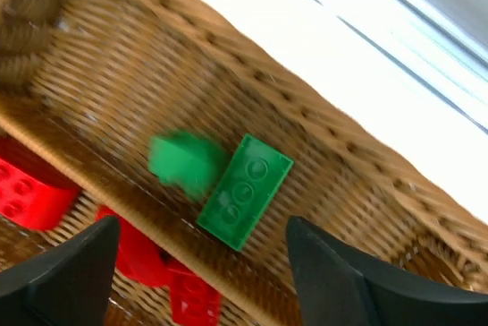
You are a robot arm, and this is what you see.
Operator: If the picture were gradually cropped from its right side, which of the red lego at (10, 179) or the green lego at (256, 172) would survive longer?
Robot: the red lego
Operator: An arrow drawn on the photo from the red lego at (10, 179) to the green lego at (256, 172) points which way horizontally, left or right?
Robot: right
